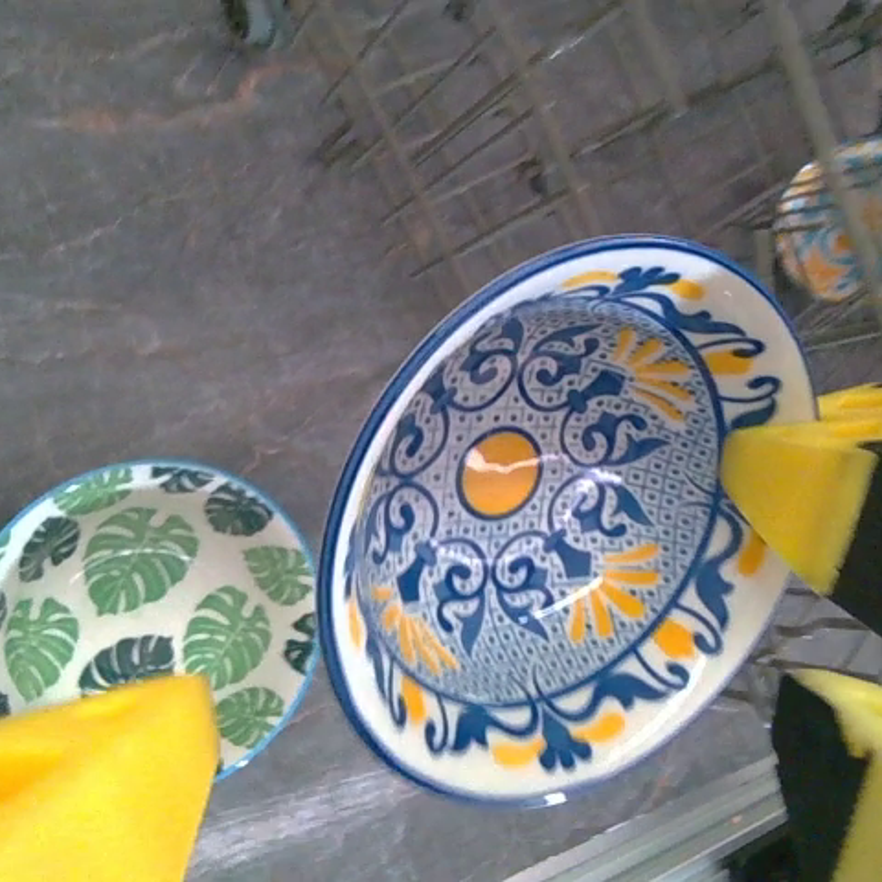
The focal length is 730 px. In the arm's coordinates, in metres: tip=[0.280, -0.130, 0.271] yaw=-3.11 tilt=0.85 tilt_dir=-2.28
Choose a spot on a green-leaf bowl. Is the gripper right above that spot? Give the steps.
Green-leaf bowl: pixel (131, 598)
Spot straight below the gripper: (353, 669)
Gap right in the picture ≈ 0.001 m
Gap up in the picture ≈ 0.001 m
Picture right, in the arm's axes = (cos(yaw), sin(yaw)) = (cos(-3.11), sin(-3.11)) = (-1.000, -0.032)
Picture up, in the arm's axes = (-sin(yaw), cos(yaw)) = (0.032, -1.000)
Move = gap right × picture right + gap up × picture up = 0.001 × (-1.000, -0.032) + 0.001 × (0.032, -1.000) = (-0.001, -0.001) m
Target = tip + move = (0.280, -0.130) + (-0.001, -0.001) = (0.279, -0.131) m
Length of the move = √((-0.001)² + (-0.001)²) = 0.001 m
Lined up (within 0.02 m)? 0.001 < 0.02, so yes
